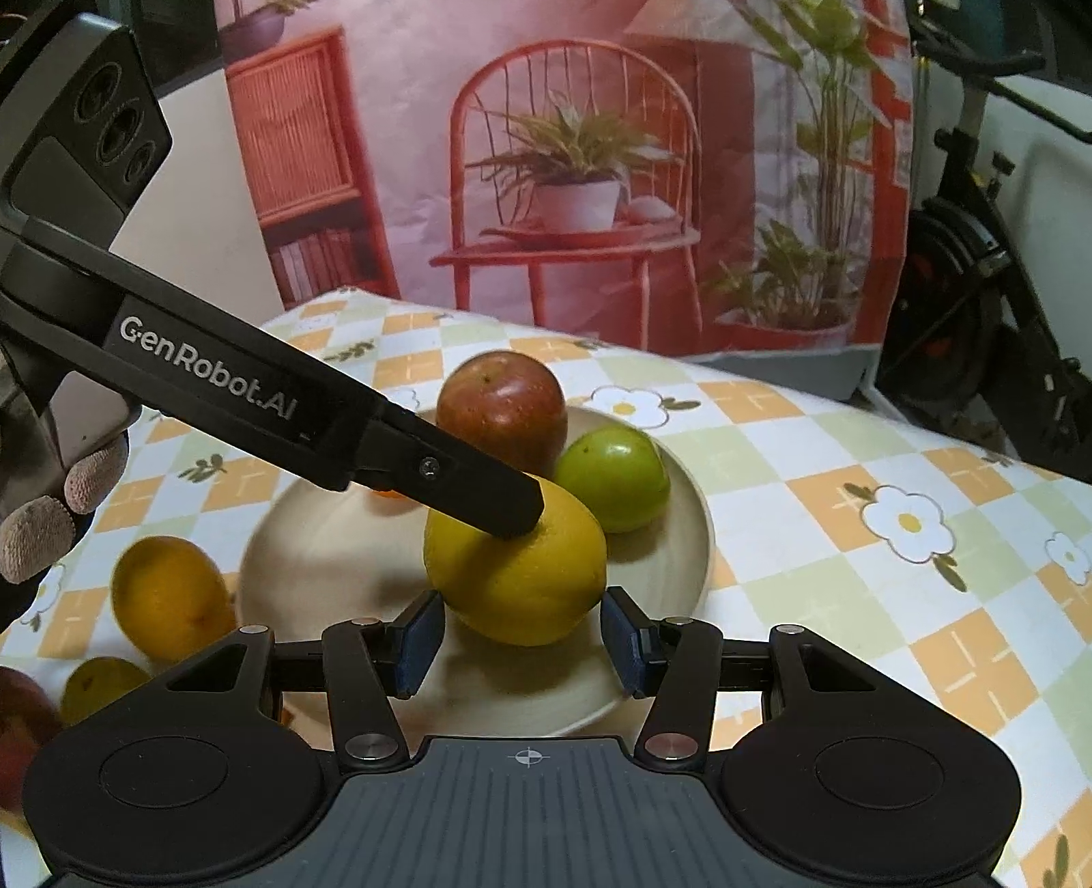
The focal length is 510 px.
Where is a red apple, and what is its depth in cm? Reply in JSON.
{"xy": [502, 402], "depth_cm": 21.8}
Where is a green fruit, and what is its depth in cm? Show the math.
Pixel: (612, 466)
Edges: (580, 438), (658, 515)
Size in the image = √((658 − 580)² + (515 − 438)²) = 110 px
Actual size ≈ 4.5 cm
Depth = focal length × actual size / size in the image = 510 × 4.5 / 110 = 20.9 cm
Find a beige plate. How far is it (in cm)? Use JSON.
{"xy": [324, 559], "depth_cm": 22.7}
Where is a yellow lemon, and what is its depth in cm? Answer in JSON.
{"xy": [168, 593], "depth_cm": 16.4}
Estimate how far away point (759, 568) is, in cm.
20.1
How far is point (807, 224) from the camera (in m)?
0.77
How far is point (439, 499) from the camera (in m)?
0.12
